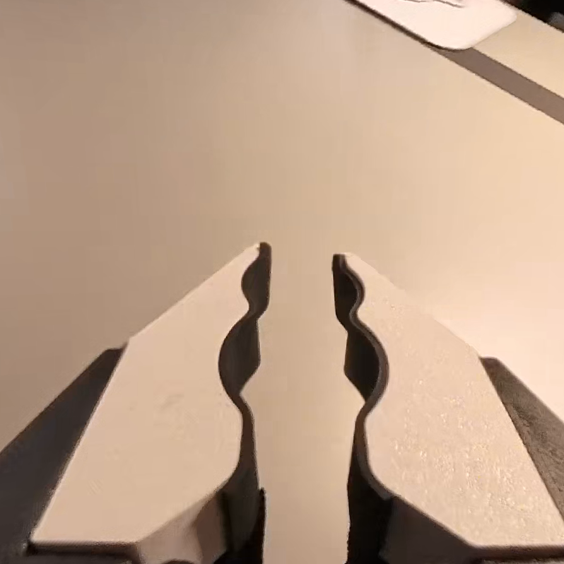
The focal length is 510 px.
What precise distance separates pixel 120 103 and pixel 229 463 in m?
0.347

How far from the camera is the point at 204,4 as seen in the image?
0.479 m

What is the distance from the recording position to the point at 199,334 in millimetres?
102

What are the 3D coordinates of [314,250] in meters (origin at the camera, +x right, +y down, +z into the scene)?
(0.021, -0.019, 0.310)

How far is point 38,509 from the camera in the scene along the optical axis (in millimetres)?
68

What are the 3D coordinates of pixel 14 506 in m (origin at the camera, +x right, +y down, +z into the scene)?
(-0.035, 0.030, 0.069)

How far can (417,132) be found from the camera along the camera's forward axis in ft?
1.332

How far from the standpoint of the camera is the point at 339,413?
245 mm

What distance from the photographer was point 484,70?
1.608ft

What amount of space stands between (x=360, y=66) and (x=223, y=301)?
0.405 meters

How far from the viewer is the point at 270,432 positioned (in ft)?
0.769

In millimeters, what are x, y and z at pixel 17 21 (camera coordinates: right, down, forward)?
(-200, -199, 411)

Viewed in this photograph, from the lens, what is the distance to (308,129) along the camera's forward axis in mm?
386

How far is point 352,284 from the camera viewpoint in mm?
120

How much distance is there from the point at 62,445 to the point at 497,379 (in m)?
0.073
